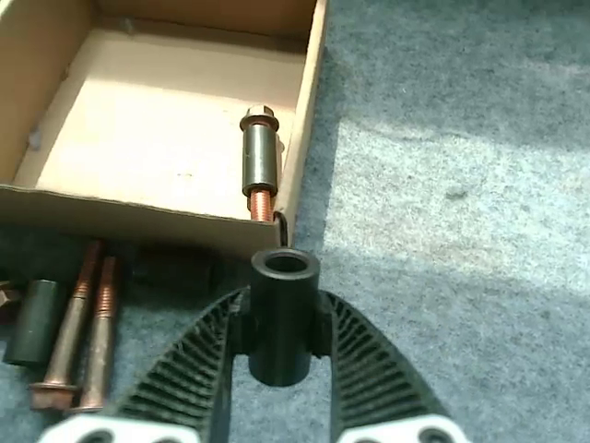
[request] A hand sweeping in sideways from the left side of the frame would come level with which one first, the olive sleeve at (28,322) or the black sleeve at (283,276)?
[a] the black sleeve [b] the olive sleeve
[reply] [b]
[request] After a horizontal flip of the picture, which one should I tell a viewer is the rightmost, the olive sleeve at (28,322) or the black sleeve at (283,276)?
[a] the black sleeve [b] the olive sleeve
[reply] [b]
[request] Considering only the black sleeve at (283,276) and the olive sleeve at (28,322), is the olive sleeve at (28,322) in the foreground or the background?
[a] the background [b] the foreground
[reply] [a]
